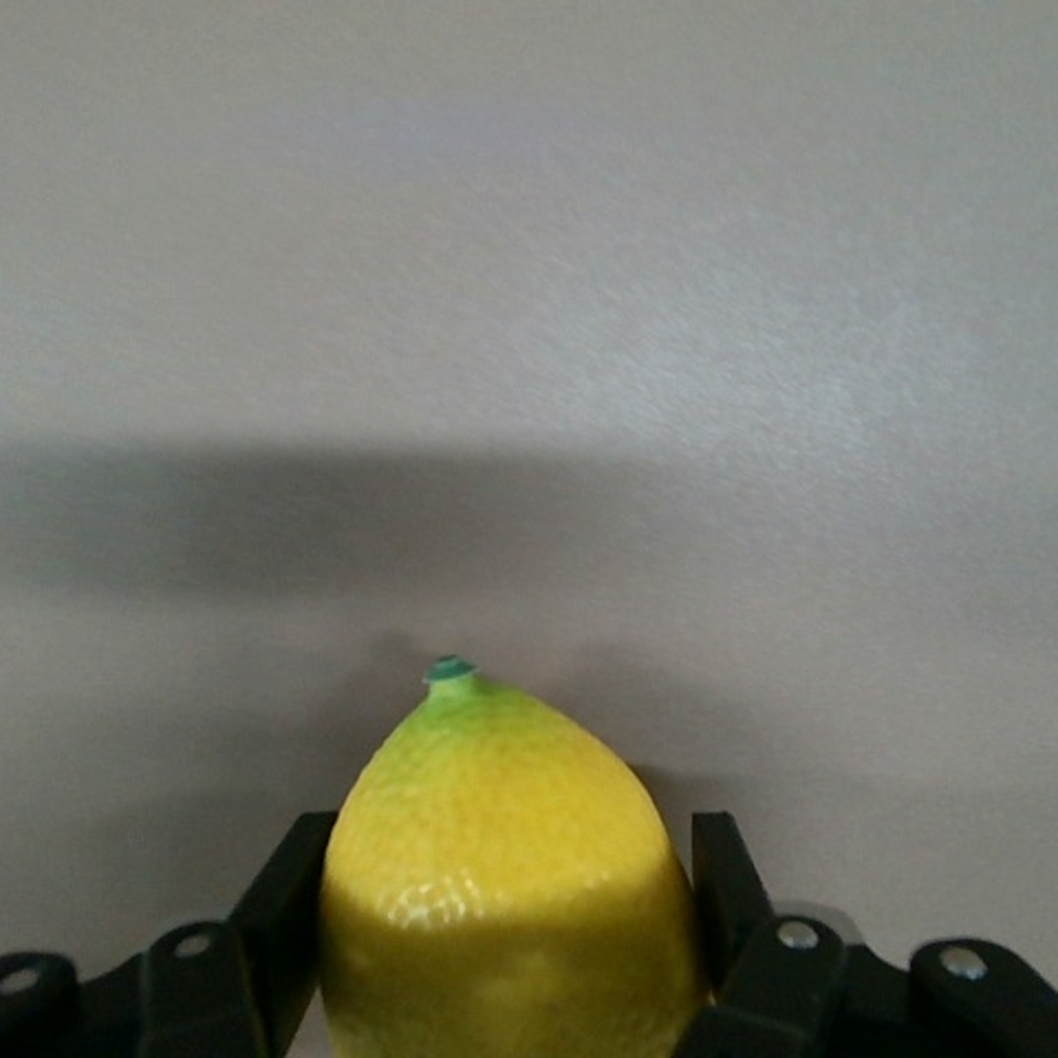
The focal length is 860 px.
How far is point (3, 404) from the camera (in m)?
0.160
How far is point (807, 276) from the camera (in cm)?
16.1
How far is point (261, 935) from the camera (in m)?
0.118
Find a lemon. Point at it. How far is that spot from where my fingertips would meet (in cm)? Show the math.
Where the fingertips would meet: at (518, 843), depth ≈ 16.4 cm
Lemon: at (508, 915), depth ≈ 11.7 cm
Ahead = object depth - fingertip depth = 11.7 - 16.4 = -4.7 cm
Right of the fingertips ≈ 0.2 cm
Down from the fingertips ≈ -0.7 cm
Total distance = sqrt(ahead^2 + right^2 + down^2) = sqrt((-4.7)^2 + 0.2^2 + (-0.7)^2) = 4.8 cm
